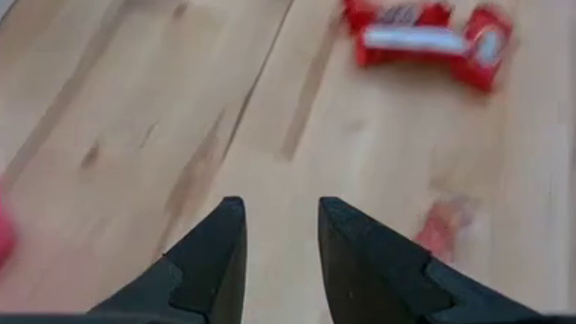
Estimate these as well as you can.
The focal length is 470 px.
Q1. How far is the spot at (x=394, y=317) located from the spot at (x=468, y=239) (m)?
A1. 0.256 m.

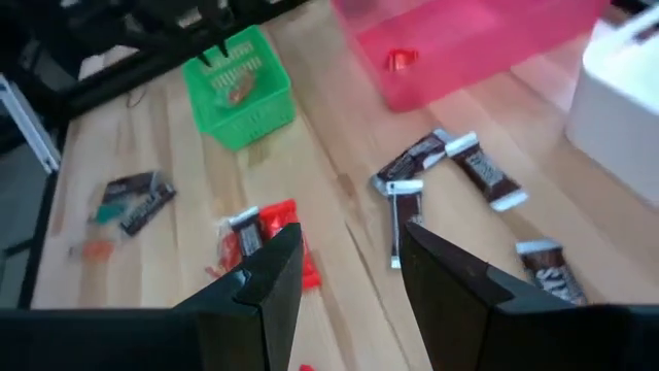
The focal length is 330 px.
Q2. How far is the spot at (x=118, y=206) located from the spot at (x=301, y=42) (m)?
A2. 0.328 m.

